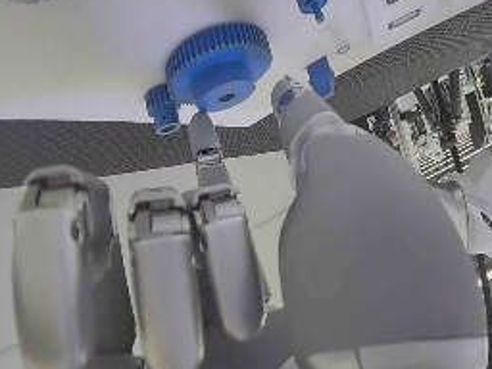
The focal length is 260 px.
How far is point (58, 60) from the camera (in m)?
0.09
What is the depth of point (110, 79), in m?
0.12
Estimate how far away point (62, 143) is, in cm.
15.4
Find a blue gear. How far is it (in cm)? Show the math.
Pixel: (216, 68)
Edges: (168, 82), (270, 53)
Apparent size = √((270 − 168)² + (82 − 53)²) = 106 px
Physical size ≈ 5.7 cm
Depth = focal length × physical size / apparent size = 260 × 5.7 / 106 = 14.0 cm
